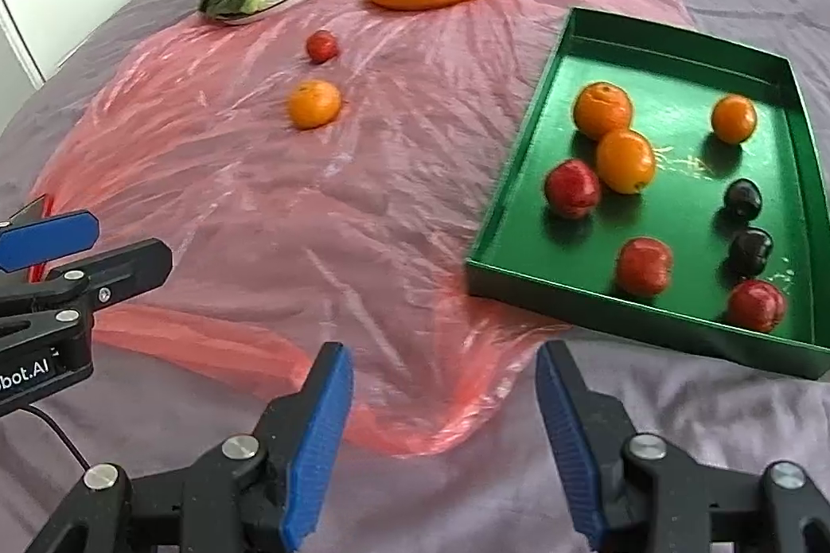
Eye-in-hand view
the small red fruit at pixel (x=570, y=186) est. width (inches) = 1.3
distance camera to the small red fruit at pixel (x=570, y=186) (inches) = 11.2
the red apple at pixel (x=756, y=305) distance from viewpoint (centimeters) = 22.0
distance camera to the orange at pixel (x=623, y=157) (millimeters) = 290
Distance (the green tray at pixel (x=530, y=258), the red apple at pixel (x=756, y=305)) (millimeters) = 134
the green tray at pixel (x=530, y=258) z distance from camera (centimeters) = 28.5
